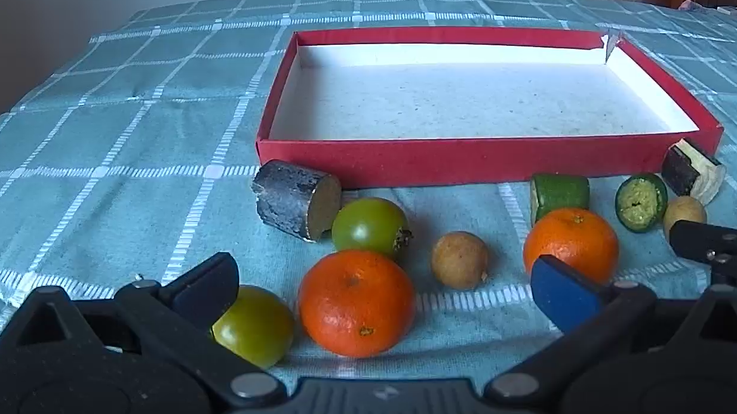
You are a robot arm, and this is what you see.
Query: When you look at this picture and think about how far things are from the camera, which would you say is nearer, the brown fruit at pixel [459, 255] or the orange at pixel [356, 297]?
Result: The orange.
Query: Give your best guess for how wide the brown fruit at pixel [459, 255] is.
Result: 2.5 centimeters.
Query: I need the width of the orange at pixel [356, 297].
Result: 4.4 centimeters.
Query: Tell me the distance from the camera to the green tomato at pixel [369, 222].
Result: 19.1 centimeters.
